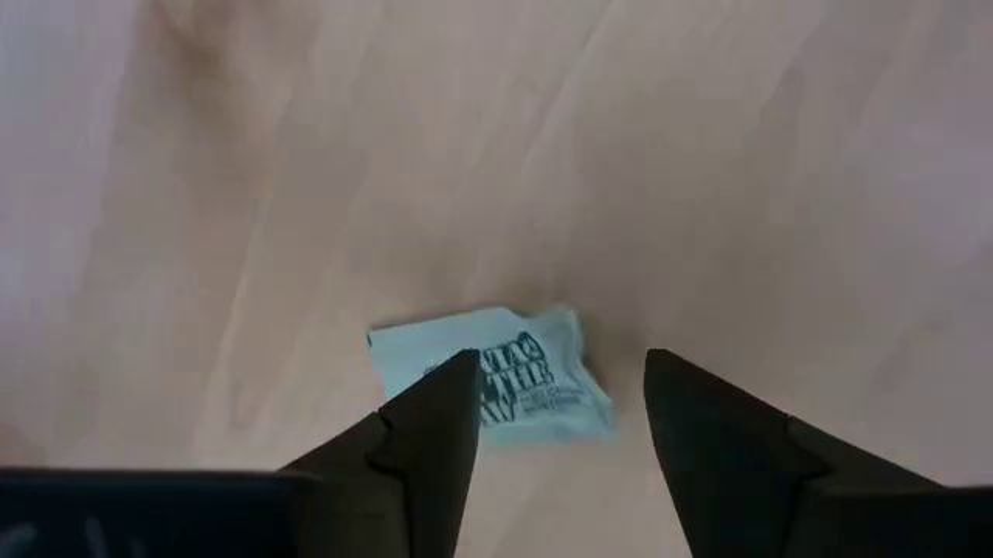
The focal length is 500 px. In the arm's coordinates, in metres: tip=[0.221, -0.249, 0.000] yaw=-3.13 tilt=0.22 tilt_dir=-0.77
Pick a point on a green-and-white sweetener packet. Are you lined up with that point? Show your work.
Green-and-white sweetener packet: pixel (520, 389)
Where the gripper would land: (550, 357)
Error right in the picture ≈ -0.007 m
Error up in the picture ≈ -0.009 m
Picture right, in the arm's axes = (cos(yaw), sin(yaw)) = (cos(-3.13), sin(-3.13)) = (-1.000, -0.012)
Picture up, in the arm's axes = (-sin(yaw), cos(yaw)) = (0.012, -1.000)
Move = error right × picture right + error up × picture up = -0.007 × (-1.000, -0.012) + (-0.009) × (0.012, -1.000) = (0.007, 0.009) m
New position = tip + move = (0.221, -0.249) + (0.007, 0.009) = (0.228, -0.240) m
Distance to move = √(0.007² + 0.009²) = 0.011 m
Lined up (within 0.02 m)? 0.011 < 0.02, so yes
